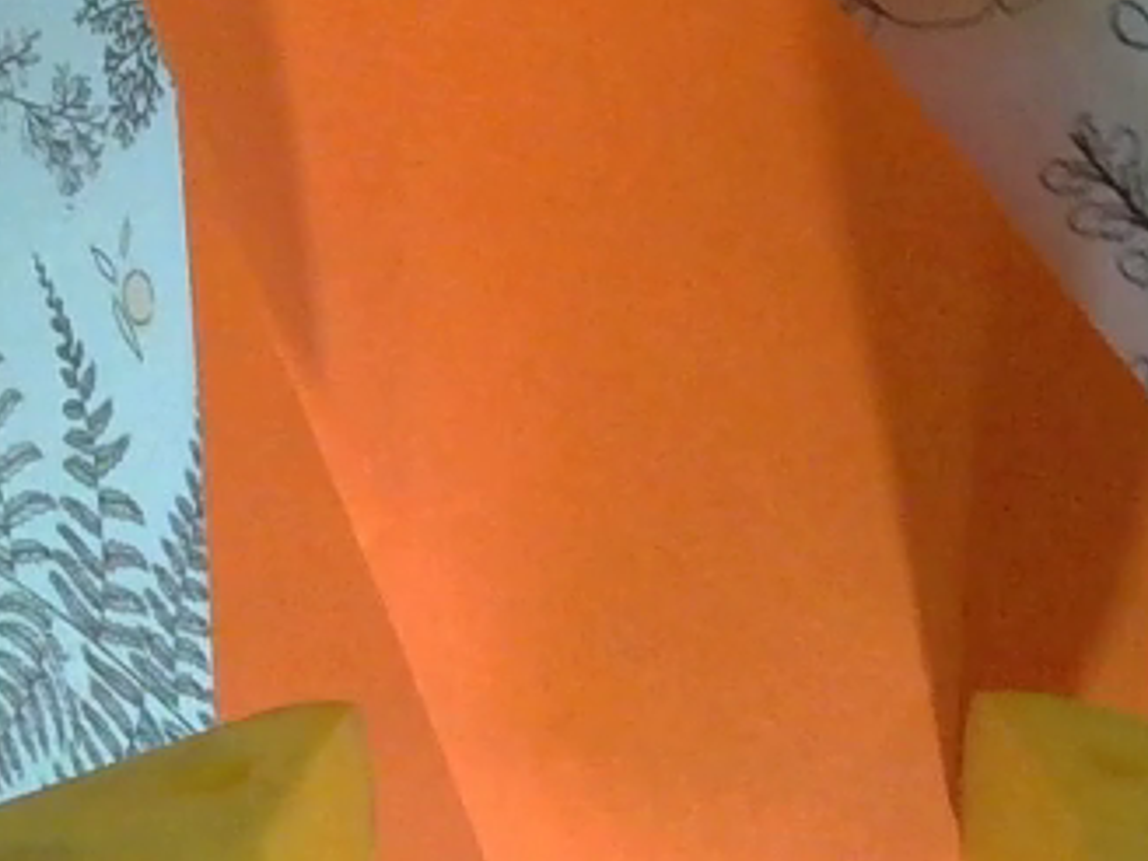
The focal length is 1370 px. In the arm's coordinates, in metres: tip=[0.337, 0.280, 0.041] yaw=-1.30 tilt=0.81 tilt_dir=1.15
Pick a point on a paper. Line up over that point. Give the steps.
Paper: at (691, 386)
Going straight down, the gripper lands at: (698, 751)
Error right in the image ≈ 0.001 m
Error up in the image ≈ 0.026 m
Image right, in the arm's axes = (cos(yaw), sin(yaw)) = (cos(-1.30), sin(-1.30)) = (0.267, -0.964)
Image up, in the arm's axes = (-sin(yaw), cos(yaw)) = (0.964, 0.267)
Move = error right × image right + error up × image up = 0.001 × (0.267, -0.964) + 0.026 × (0.964, 0.267) = (0.025, 0.006) m
Target = tip + move = (0.337, 0.280) + (0.025, 0.006) = (0.362, 0.286) m
Length of the move = √(0.025² + 0.006²) = 0.026 m
Lined up to begin with (within 0.02 m)? 0.026 ≥ 0.02, so no
